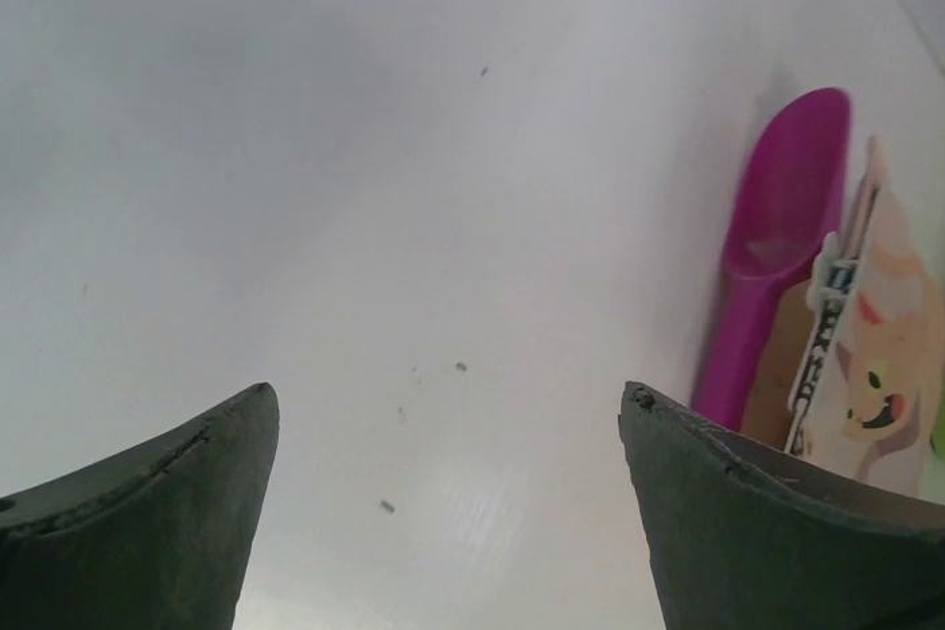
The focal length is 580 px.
<question>Horizontally speaking, is the scoop @ (789, 198) right of the tool tip? Yes or no?</question>
<answer>Yes</answer>
<question>How far forward along the approach axis does the scoop @ (789, 198) sit relative to the gripper's fingertips? Roughly is fine. Answer in a sentence.</question>
<answer>The along-axis distance from the fingertips to the scoop @ (789, 198) works out to 185 mm.</answer>
